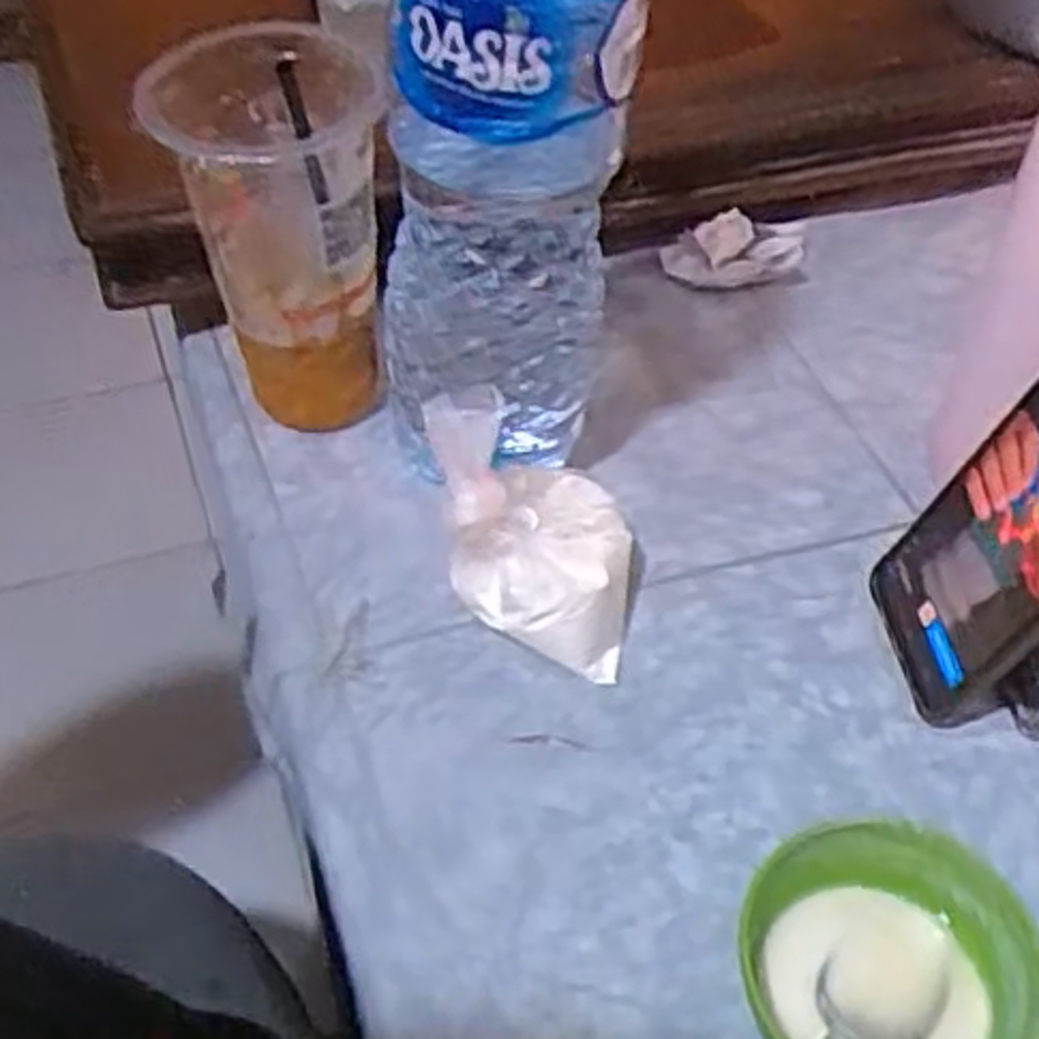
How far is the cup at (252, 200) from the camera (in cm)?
53.6
